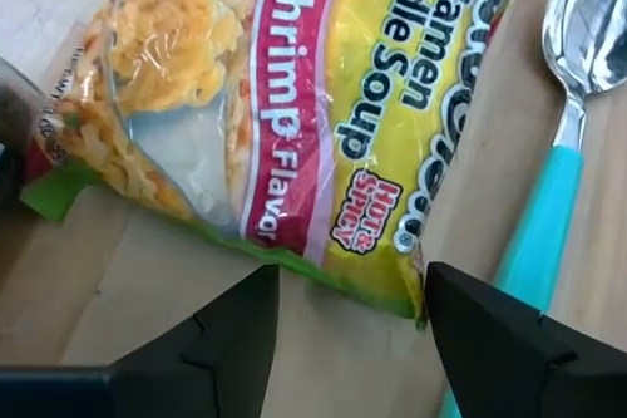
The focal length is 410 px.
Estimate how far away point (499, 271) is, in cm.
11.9
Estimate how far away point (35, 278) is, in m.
0.111
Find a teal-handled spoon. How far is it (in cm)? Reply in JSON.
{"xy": [564, 167], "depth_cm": 12.2}
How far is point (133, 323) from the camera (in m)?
0.112
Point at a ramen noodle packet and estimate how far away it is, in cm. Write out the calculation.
Location: (290, 118)
Edge pixels: (80, 48), (455, 147)
Size in the image = sqrt((455 - 80)^2 + (147 - 48)^2) = 388 px
Actual size: about 9.0 cm
Depth = focal length * actual size / size in the image = 410 * 9.0 / 388 = 9.5 cm
